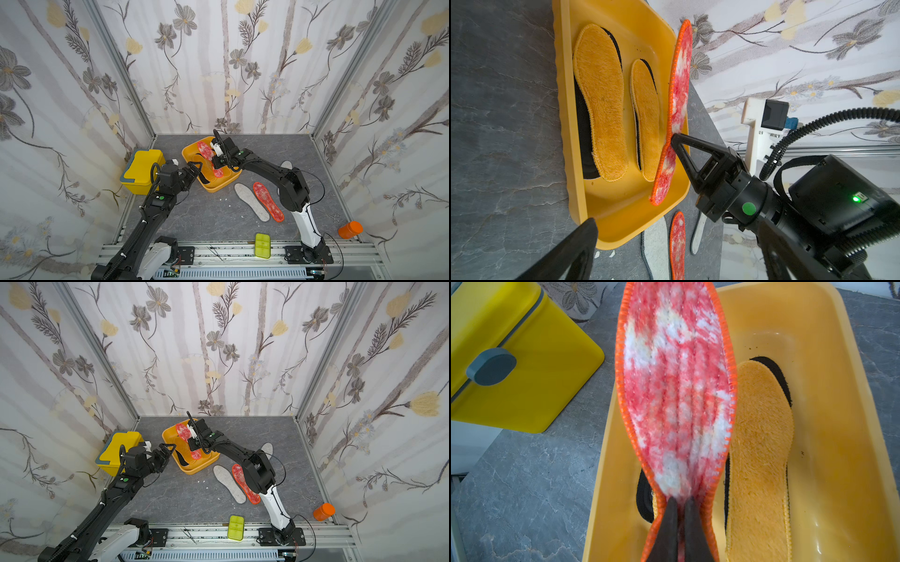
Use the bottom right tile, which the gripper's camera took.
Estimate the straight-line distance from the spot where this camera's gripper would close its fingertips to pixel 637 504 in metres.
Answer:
0.133

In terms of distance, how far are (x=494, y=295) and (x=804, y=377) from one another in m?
0.378

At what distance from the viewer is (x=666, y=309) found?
0.089 m

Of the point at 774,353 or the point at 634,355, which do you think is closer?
the point at 634,355

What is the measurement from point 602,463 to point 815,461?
23.4cm

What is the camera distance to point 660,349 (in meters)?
0.089

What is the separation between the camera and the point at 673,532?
68 millimetres

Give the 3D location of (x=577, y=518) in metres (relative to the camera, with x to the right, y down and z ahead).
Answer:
(-0.157, 0.146, 0.245)

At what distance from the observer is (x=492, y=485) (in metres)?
0.317

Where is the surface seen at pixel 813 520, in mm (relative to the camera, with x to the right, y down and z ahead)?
(139, 99, 164)

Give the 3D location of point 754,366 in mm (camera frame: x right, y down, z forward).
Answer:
(98, -62, 205)

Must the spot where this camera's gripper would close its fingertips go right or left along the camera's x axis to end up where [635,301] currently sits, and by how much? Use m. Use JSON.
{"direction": "left", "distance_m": 0.024}

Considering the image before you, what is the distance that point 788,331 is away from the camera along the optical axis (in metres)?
0.213

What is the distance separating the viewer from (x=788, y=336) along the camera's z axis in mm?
215

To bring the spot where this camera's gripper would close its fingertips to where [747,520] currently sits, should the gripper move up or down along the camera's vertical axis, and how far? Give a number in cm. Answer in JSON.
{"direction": "down", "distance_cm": 4.3}

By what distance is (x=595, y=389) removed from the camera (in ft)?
1.011

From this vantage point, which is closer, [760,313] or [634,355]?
[634,355]

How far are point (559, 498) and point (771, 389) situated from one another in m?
0.356

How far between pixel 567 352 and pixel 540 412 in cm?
11.7

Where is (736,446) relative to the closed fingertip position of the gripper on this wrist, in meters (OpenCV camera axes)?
(0.064, -0.021, 0.081)

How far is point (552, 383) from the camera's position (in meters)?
0.270

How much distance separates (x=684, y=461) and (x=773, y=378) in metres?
0.169

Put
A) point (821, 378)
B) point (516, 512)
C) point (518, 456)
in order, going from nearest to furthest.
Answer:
point (821, 378), point (516, 512), point (518, 456)

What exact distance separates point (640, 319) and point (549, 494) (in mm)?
324

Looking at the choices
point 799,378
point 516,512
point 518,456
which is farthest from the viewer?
point 518,456

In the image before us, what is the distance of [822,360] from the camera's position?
172mm
